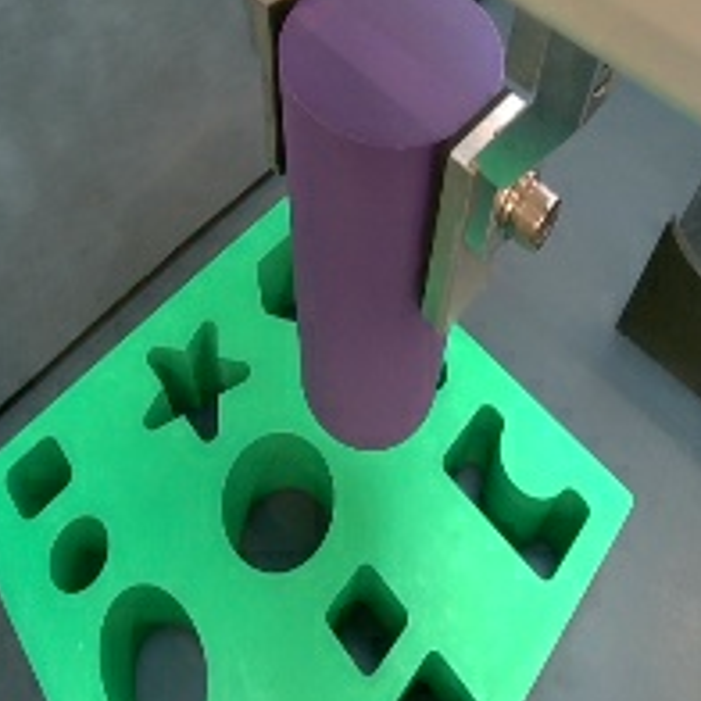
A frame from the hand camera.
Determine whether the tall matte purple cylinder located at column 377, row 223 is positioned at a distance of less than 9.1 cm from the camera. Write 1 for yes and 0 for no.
0
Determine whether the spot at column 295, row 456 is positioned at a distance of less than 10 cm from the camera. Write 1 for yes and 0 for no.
0
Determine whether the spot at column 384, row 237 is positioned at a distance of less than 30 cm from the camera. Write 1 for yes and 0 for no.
1
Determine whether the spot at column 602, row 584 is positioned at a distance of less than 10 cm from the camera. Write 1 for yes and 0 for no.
0
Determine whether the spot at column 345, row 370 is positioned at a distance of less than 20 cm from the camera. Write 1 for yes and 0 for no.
1
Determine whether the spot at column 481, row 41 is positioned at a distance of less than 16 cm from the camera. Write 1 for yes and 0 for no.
1
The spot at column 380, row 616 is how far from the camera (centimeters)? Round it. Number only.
27
